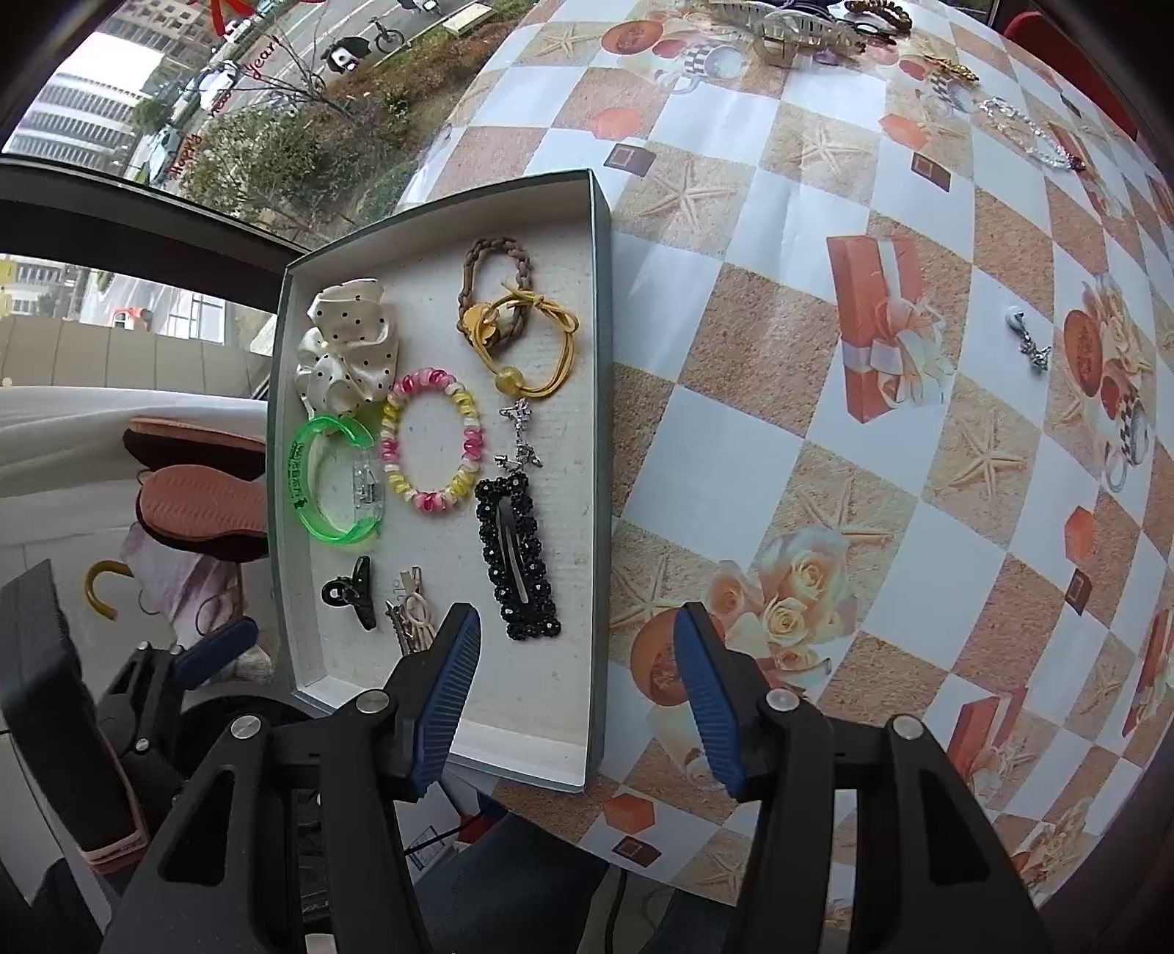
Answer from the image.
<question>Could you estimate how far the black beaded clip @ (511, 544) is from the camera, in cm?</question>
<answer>21.1 cm or so.</answer>
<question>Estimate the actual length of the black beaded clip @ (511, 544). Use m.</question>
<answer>Probably 0.080 m.</answer>
